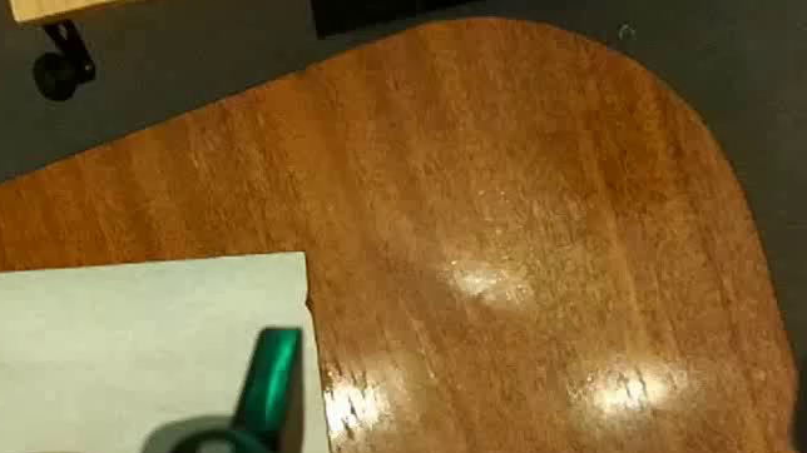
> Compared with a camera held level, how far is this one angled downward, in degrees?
75
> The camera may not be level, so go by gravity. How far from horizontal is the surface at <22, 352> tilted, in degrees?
0
